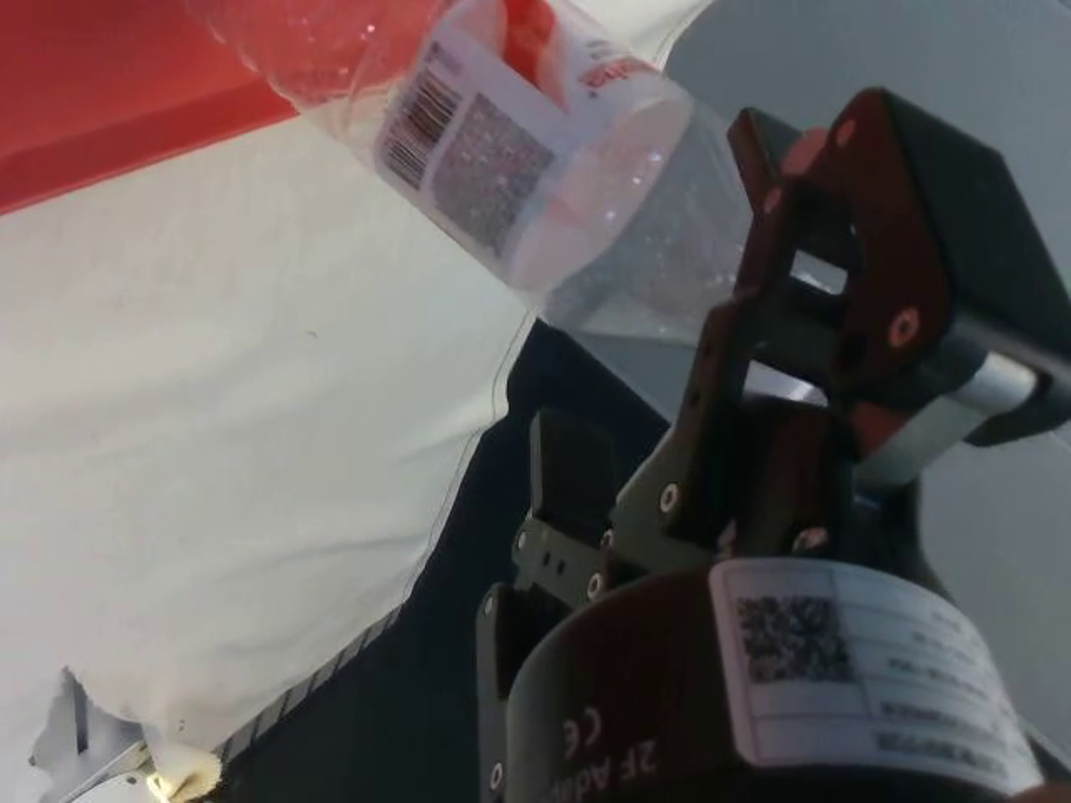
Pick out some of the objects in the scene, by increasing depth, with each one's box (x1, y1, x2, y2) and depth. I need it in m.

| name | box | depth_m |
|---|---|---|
| red plastic tray | [0, 0, 295, 212] | 0.320 |
| white cloth | [0, 120, 530, 790] | 0.548 |

